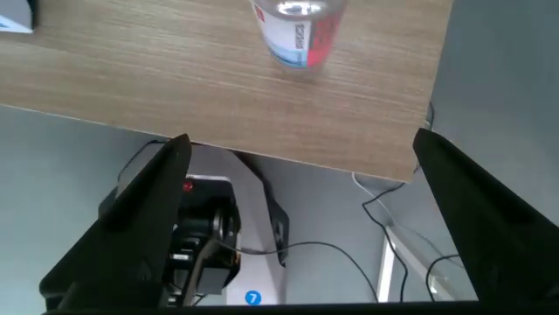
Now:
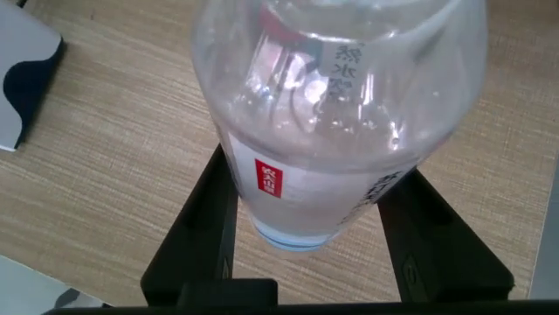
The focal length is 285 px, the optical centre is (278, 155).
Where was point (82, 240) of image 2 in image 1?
[110, 92]
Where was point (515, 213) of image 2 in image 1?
[431, 17]
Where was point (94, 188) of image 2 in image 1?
[107, 52]
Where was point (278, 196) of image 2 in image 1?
moved
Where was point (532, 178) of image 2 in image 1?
out of view
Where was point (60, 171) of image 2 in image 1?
[75, 44]
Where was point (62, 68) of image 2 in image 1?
out of view
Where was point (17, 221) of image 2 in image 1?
[56, 88]
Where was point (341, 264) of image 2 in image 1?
[304, 75]
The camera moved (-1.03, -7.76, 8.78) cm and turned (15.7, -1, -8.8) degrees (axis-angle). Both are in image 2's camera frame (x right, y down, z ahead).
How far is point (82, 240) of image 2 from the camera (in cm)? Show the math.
Same point in image 1: (110, 92)
Lens distortion: small
Without the rotation = (110, 92) rotated by (-15.7, 1, 8.8) degrees = (127, 148)
Disparity in y = 148 - 240 = -92 px
Pixels from centre = 148 - 155 = -7 px
Depth = (focal length * move down - pixels from centre * move ahead) / disparity = (285 * (-7.76) - (-7) * 8.78) / (-92) = (-2211.6 - (-61.46)) / (-92) = -2150.14 / (-92) = 23.4 cm
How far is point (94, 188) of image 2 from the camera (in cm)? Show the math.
Same point in image 1: (107, 52)
Lens distortion: small
Without the rotation = (107, 52) rotated by (-15.7, 1, 8.8) degrees = (136, 112)
Disparity in y = 112 - 188 = -76 px
Pixels from centre = 112 - 155 = -43 px
Depth = (focal length * move down - pixels from centre * move ahead) / disparity = (285 * (-7.76) - (-43) * 8.78) / (-76) = (-2211.6 - (-377.54)) / (-76) = -1834.06 / (-76) = 24.1 cm
